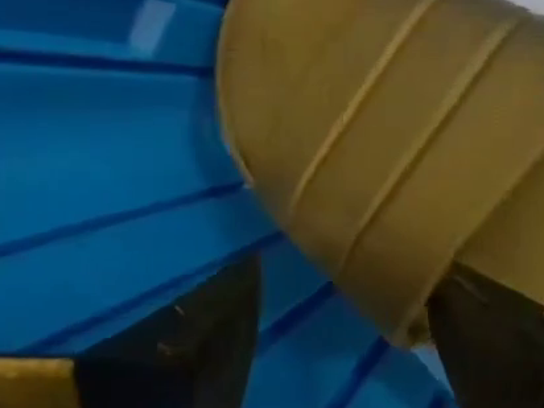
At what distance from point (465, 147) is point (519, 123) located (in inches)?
0.50

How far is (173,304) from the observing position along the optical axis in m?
0.075

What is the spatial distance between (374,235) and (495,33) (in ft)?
0.183

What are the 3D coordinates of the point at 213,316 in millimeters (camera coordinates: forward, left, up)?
(71, 9, -18)

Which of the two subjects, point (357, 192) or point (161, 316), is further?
point (357, 192)

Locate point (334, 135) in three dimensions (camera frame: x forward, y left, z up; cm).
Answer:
(11.5, -1.7, 1.9)

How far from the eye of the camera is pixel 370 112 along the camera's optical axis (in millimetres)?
109

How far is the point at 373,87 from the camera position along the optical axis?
0.109 meters

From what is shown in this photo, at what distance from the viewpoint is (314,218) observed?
4.69 inches

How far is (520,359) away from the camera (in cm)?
6.4

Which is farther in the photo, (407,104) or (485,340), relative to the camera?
(407,104)

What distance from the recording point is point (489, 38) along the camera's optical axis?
95 millimetres

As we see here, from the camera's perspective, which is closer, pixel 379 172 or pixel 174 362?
pixel 174 362

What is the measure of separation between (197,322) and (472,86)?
0.263ft

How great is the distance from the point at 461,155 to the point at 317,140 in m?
0.038

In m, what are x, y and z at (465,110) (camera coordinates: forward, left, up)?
(0.098, -0.046, 0.022)

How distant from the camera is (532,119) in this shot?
91 millimetres

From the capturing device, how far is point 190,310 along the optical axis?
7.3 cm

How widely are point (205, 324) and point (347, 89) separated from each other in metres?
0.074

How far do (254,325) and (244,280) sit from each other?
12mm

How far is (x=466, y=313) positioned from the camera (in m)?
0.080
